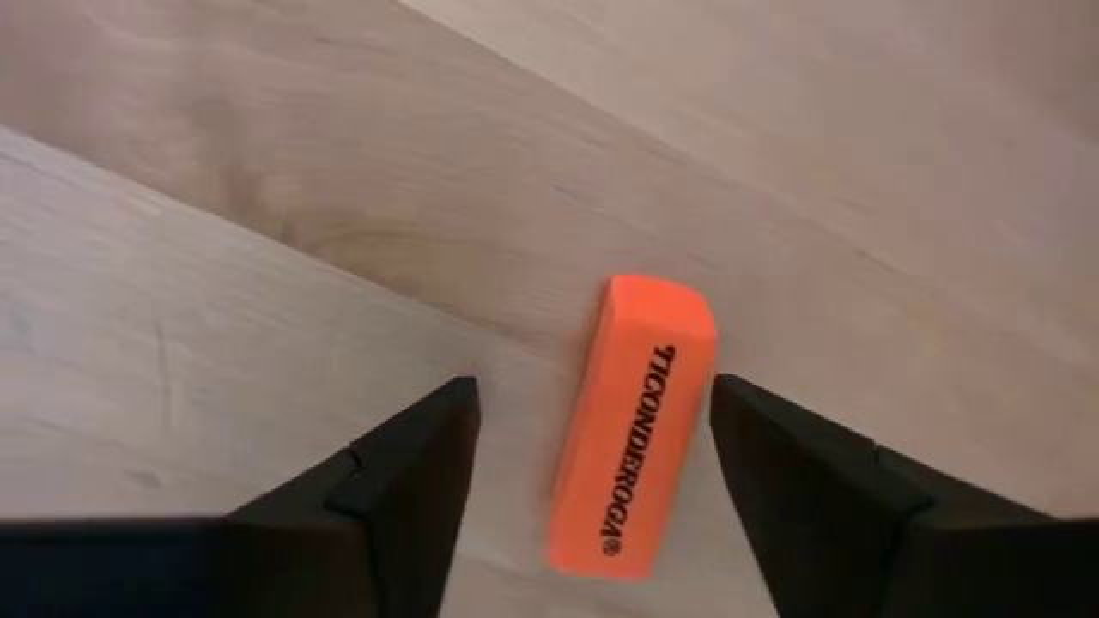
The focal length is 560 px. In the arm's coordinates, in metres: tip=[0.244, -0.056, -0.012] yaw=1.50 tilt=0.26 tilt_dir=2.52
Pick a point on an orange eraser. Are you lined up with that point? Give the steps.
Orange eraser: pixel (634, 426)
Where the gripper would land: (600, 399)
Offset right in the image: about 0.005 m
Offset up in the image: about -0.004 m
Image right, in the arm's axes = (cos(yaw), sin(yaw)) = (cos(1.50), sin(1.50)) = (0.071, 0.997)
Image up, in the arm's axes = (-sin(yaw), cos(yaw)) = (-0.997, 0.071)
Move = offset right * image right + offset up * image up = 0.005 * (0.071, 0.997) + (-0.004) * (-0.997, 0.071) = (0.004, 0.005) m
Target = tip + move = (0.244, -0.056) + (0.004, 0.005) = (0.248, -0.051) m
Length of the move = sqrt(0.004^2 + 0.005^2) = 0.006 m
Lined up (within 0.02 m)? 0.006 < 0.02, so yes
